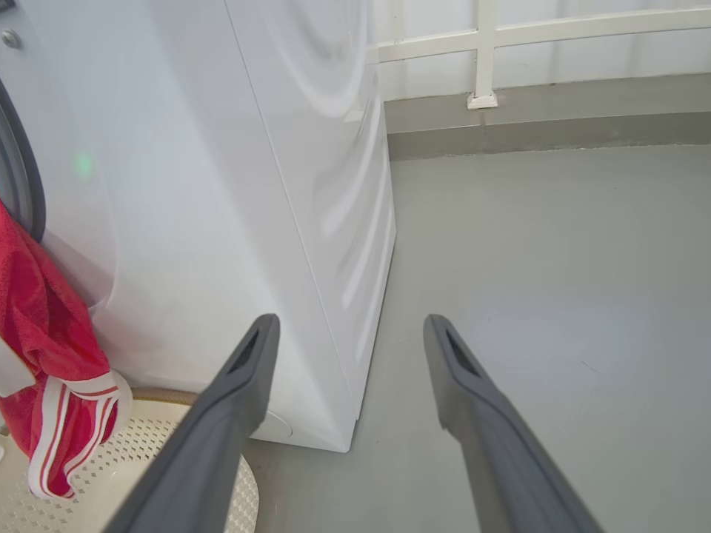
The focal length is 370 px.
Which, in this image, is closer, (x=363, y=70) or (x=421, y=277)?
(x=363, y=70)

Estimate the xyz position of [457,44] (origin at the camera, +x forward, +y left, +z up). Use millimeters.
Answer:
(955, -252, 553)

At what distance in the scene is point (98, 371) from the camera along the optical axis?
10.91 inches

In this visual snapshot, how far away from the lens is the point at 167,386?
363mm

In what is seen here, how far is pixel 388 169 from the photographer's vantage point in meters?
0.636

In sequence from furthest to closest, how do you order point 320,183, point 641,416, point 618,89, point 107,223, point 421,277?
1. point 618,89
2. point 421,277
3. point 641,416
4. point 320,183
5. point 107,223

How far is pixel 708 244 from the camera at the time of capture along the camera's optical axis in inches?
23.88

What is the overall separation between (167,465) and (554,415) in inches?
19.04

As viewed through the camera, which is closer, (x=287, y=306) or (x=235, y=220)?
(x=235, y=220)

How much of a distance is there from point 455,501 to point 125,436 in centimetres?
40.0

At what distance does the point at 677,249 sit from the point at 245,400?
77.5cm

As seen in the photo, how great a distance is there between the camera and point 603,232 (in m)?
0.671

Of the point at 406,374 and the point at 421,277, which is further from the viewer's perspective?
the point at 421,277

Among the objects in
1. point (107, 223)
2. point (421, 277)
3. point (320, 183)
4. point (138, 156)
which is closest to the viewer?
point (138, 156)

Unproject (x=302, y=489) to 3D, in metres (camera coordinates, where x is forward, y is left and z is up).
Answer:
(0.402, 0.062, -0.262)

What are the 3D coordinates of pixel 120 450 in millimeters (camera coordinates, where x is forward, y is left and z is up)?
(434, 305, -238)

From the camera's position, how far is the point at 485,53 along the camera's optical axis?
945 millimetres

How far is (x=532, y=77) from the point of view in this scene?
1092 millimetres

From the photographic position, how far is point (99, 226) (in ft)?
0.797

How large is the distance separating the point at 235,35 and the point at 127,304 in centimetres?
20.5

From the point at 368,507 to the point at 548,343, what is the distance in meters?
0.327

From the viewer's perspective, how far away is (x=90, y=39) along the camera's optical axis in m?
0.146

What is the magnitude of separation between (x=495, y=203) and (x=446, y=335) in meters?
0.763
